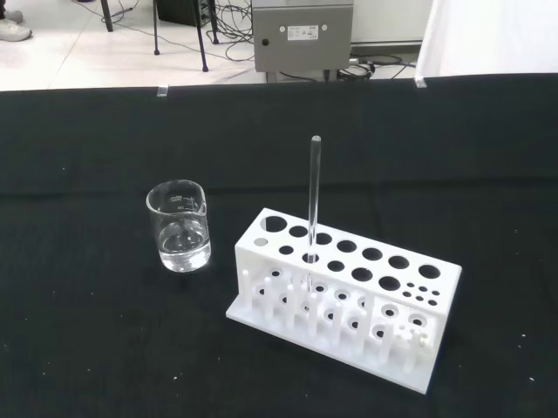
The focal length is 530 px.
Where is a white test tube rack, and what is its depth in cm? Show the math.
Position in the image: (375, 311)
Edges: (237, 268), (443, 330)
Span in pixels = √((443 - 237)² + (330 - 268)²) = 215 px
Physical span ≈ 22.7 cm
Distance = focal length · physical span / span in pixels = 530 · 22.7 / 215 = 56.0 cm
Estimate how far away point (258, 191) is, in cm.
79.0
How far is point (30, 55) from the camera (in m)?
2.923
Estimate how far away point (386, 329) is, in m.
0.561
